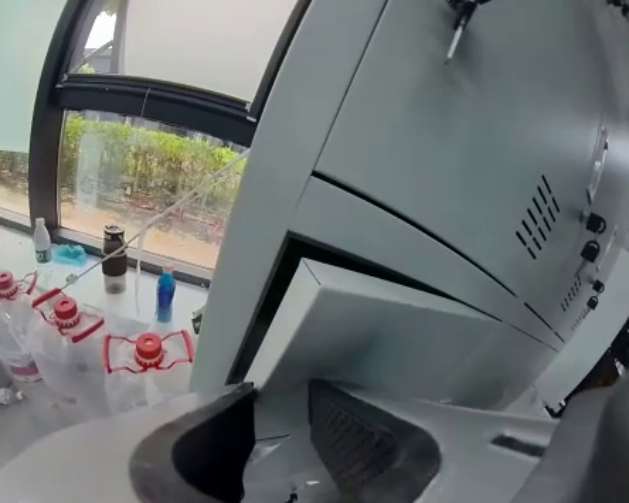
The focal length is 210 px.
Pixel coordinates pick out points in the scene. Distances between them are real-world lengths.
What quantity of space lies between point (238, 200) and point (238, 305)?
0.202ft

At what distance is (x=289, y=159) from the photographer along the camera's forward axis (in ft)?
0.313

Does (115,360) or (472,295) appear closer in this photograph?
(472,295)

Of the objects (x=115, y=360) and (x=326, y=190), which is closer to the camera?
(x=326, y=190)

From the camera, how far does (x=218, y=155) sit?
0.724 m

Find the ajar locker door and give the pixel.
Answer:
(420, 342)

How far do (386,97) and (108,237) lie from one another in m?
0.803

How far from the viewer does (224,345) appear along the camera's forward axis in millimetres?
128

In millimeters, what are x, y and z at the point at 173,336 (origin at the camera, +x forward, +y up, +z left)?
(489, -236, 393)

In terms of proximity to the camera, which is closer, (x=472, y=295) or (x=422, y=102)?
(x=422, y=102)

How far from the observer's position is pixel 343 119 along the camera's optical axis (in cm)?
9.4

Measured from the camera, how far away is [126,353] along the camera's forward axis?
364mm

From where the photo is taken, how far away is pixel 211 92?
594 mm

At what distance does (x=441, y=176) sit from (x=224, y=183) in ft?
2.668

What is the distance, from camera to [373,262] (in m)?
0.128

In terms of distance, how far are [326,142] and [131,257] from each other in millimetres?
1001

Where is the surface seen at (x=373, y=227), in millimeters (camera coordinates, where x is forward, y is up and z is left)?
(119, 13, -32)

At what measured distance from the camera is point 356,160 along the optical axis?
103 mm
